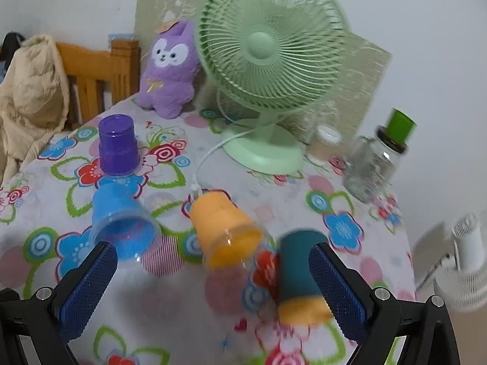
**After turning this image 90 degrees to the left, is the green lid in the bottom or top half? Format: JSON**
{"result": "top"}

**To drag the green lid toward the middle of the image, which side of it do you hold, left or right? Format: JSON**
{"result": "left"}

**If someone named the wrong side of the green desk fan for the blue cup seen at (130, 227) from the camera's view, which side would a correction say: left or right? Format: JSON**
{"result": "left"}

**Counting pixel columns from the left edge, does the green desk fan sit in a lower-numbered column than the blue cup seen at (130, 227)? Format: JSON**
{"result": "no"}

